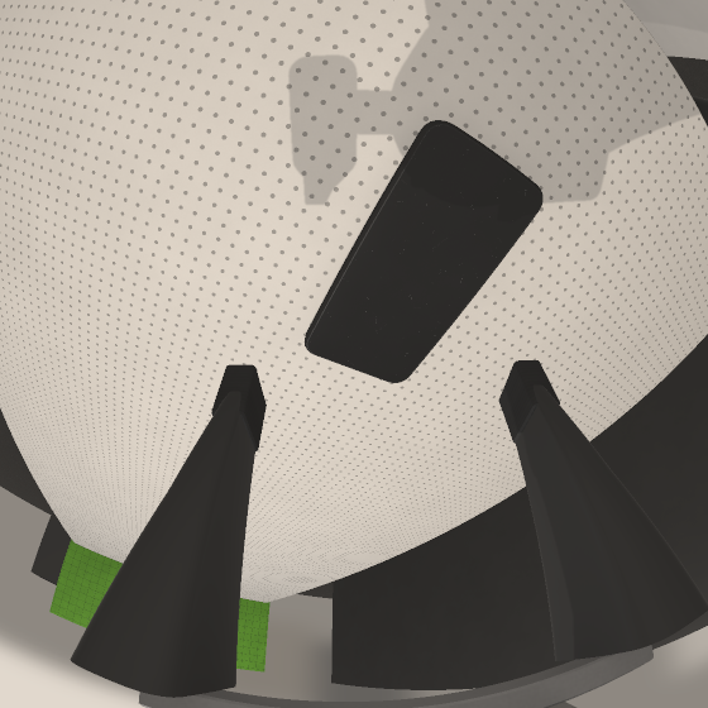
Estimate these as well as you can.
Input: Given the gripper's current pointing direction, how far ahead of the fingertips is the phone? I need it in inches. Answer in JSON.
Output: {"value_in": 3.6}
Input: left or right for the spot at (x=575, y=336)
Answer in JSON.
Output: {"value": "right"}
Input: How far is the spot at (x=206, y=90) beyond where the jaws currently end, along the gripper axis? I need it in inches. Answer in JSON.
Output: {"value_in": 4.0}
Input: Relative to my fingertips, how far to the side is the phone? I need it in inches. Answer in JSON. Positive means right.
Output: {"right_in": 1.0}
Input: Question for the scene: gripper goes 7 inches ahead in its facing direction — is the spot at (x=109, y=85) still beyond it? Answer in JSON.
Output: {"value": false}
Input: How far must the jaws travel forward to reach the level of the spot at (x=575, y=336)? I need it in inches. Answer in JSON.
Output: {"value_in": 3.8}
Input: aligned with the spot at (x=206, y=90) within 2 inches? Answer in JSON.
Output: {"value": false}
